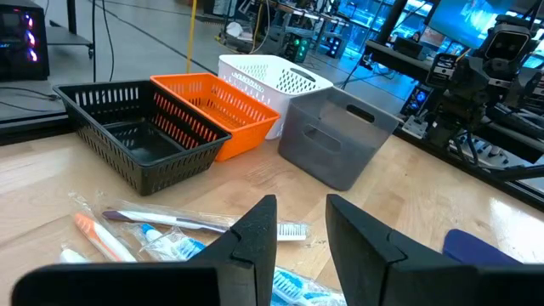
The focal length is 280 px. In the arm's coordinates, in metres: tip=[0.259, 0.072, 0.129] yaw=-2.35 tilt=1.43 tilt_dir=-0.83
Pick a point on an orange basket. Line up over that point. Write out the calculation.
Orange basket: at (240, 115)
Spot straight below the gripper: below the picture
Gap right in the picture ≈ -0.033 m
Gap up in the picture ≈ 0.316 m
Picture right, in the arm's axes = (cos(yaw), sin(yaw)) = (cos(-2.35), sin(-2.35)) = (-0.703, -0.711)
Picture up, in the arm's axes = (-sin(yaw), cos(yaw)) = (0.711, -0.703)
Move = gap right × picture right + gap up × picture up = -0.033 × (-0.703, -0.711) + 0.316 × (0.711, -0.703) = (0.248, -0.199) m
New position = tip + move = (0.259, 0.072) + (0.248, -0.199) = (0.507, -0.127) m
Length of the move = √(0.248² + (-0.199)²) = 0.318 m
Lined up to begin with (within 0.02 m)? 0.318 ≥ 0.02, so no
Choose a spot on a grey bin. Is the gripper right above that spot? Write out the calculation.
Grey bin: at (342, 119)
Spot straight below the gripper: below the picture
Gap right in the picture ≈ 0.152 m
Gap up in the picture ≈ 0.407 m
Picture right, in the arm's axes = (cos(yaw), sin(yaw)) = (cos(-2.35), sin(-2.35)) = (-0.703, -0.711)
Picture up, in the arm's axes = (-sin(yaw), cos(yaw)) = (0.711, -0.703)
Move = gap right × picture right + gap up × picture up = 0.152 × (-0.703, -0.711) + 0.407 × (0.711, -0.703) = (0.183, -0.394) m
New position = tip + move = (0.259, 0.072) + (0.183, -0.394) = (0.442, -0.322) m
Length of the move = √(0.183² + (-0.394)²) = 0.434 m
Lined up (within 0.02 m)? 0.434 ≥ 0.02, so no
